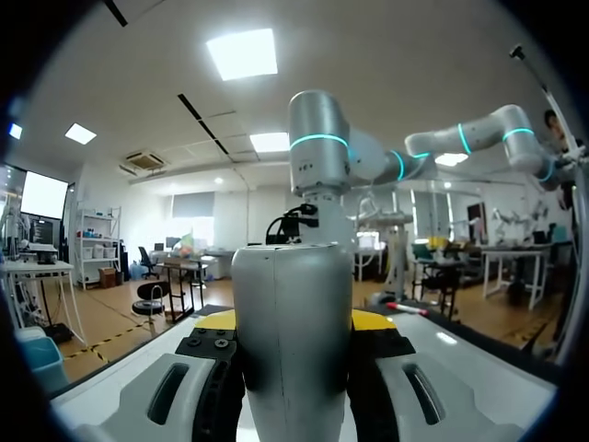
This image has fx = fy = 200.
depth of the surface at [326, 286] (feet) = 0.2
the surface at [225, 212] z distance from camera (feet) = 15.3
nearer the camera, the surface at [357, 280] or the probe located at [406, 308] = probe located at [406, 308]
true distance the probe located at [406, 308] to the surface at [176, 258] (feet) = 6.6
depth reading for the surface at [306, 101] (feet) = 0.9
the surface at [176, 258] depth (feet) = 5.6
